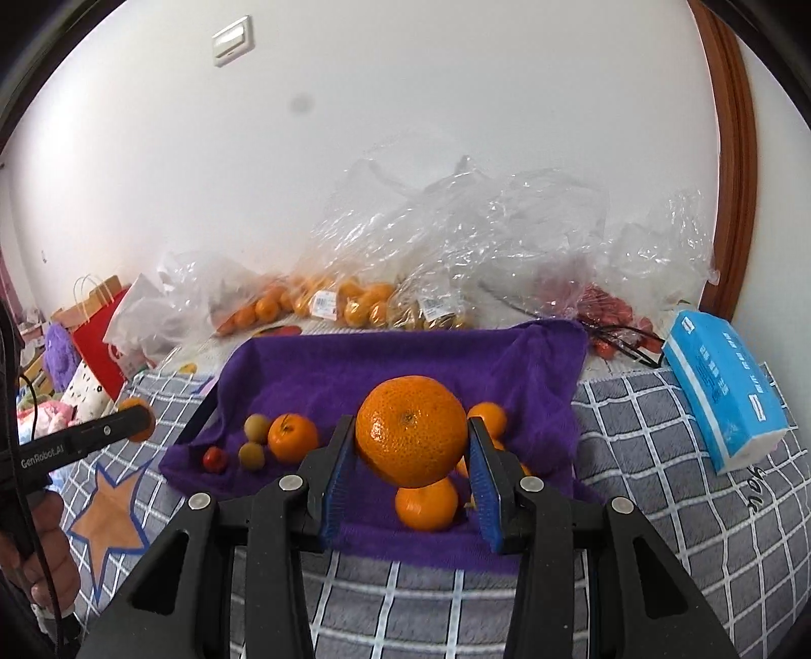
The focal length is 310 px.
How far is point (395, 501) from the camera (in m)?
0.19
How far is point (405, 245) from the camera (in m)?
0.39
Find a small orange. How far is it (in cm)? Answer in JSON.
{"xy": [291, 435], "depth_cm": 22.5}
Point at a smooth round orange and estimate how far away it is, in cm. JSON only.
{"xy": [409, 424], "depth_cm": 10.1}
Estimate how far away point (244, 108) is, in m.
0.35
